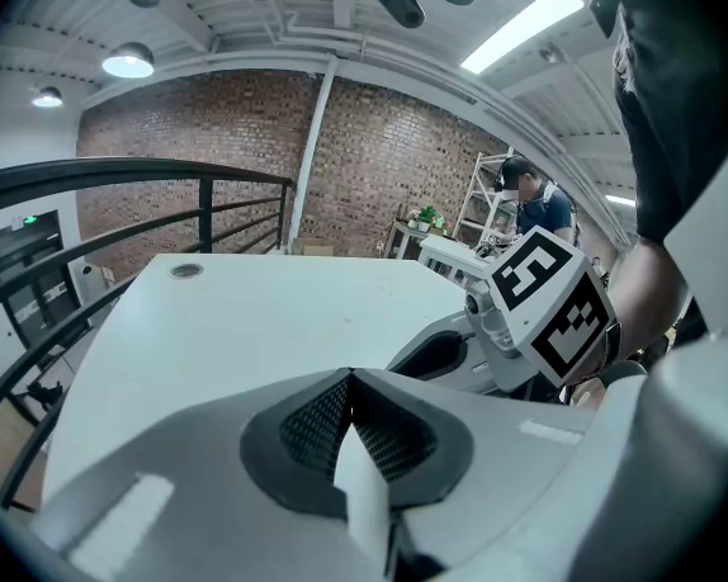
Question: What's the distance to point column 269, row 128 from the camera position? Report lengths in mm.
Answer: About 1659 millimeters.

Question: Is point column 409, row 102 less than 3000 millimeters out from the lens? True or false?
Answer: True

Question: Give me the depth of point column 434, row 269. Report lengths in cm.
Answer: 273.3 centimeters or so.

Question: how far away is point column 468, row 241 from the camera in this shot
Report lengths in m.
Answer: Approximately 2.595 meters.

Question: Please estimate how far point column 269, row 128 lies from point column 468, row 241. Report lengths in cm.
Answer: Just about 305.2 centimeters.

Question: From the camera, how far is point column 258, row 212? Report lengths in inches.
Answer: Looks like 84.3 inches.

